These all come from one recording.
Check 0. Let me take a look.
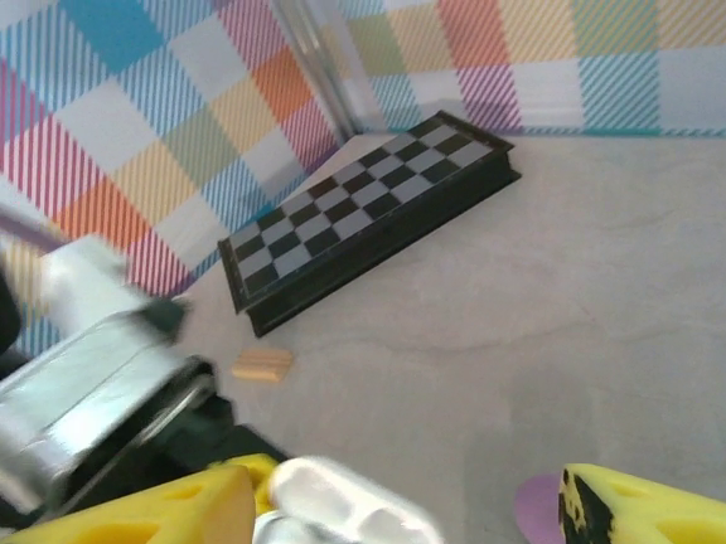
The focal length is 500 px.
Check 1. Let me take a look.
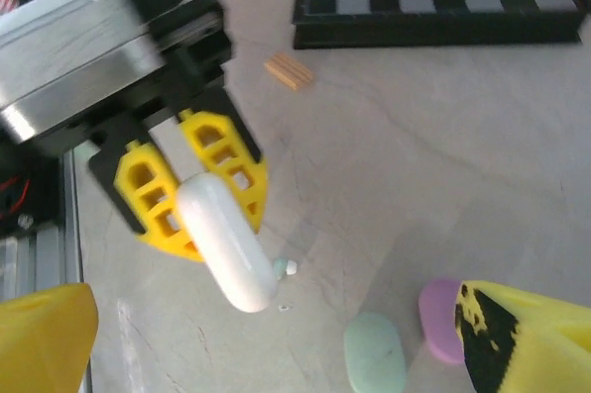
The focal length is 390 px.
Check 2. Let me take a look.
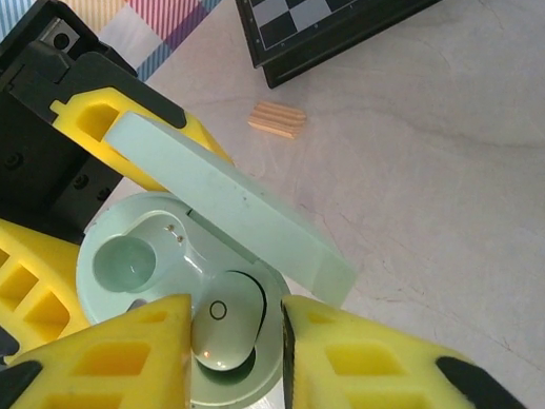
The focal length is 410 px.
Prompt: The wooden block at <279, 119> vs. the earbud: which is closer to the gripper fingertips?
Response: the earbud

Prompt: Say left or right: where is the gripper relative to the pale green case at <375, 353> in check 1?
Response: left

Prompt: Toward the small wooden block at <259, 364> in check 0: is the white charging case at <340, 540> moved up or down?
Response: up

